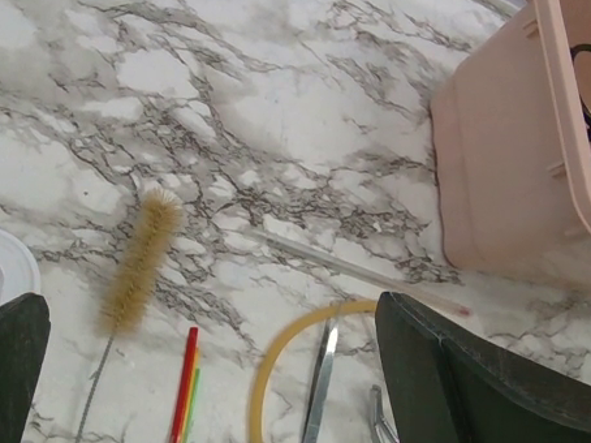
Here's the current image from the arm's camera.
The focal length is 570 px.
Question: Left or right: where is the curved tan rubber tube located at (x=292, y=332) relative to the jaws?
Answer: Right.

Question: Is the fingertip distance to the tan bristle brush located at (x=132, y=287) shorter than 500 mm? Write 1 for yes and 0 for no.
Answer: 1

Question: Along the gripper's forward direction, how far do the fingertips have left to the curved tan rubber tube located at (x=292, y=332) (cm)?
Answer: 11.1 cm.

